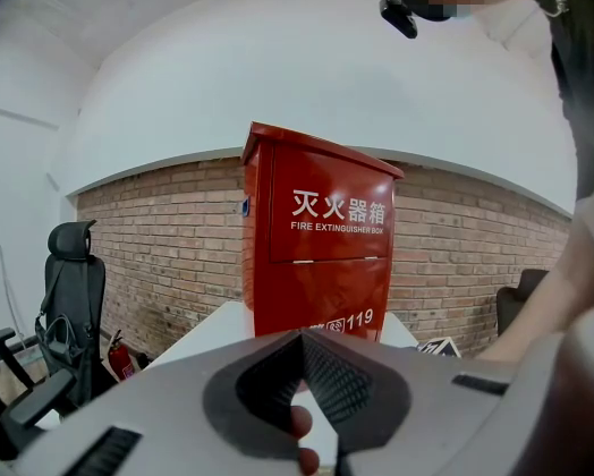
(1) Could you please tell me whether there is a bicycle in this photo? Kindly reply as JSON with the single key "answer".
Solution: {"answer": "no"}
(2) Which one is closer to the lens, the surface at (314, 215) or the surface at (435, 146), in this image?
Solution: The surface at (314, 215)
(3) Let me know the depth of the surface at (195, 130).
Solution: 639 millimetres
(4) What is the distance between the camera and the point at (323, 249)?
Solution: 304 millimetres
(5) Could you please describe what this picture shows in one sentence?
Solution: A red fire extinguisher box stands on a white surface in front of a brick wall, with a gripper in the foreground, a black office chair and a red fire extinguisher to the left, and part of a person to the right.
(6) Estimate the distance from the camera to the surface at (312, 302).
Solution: 301 millimetres
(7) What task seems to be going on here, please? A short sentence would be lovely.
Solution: A gripper seems to be facing a red fire extinguisher box, perhaps to open or handle it.
